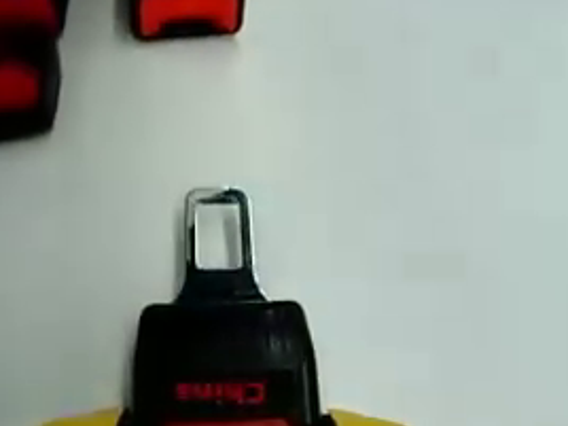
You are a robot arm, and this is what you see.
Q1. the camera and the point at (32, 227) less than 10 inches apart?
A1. yes

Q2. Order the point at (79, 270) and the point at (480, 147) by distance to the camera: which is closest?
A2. point at (79, 270)

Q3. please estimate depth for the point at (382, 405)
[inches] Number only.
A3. 5.7

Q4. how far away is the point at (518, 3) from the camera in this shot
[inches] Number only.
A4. 11.5

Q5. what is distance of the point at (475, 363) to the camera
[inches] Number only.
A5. 6.3

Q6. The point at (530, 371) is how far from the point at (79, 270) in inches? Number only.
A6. 7.3

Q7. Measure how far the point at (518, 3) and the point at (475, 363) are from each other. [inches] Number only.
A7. 11.0

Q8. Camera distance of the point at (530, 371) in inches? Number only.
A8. 6.4

